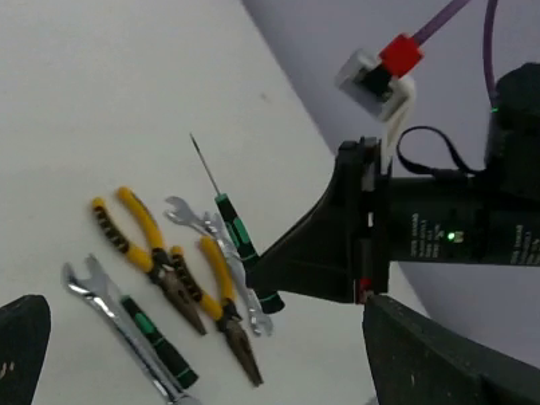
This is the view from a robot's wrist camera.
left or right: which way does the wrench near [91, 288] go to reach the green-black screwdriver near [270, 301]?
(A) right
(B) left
A
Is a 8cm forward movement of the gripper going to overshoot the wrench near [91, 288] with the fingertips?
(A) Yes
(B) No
B
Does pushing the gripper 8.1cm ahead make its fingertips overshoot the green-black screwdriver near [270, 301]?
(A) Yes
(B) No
B
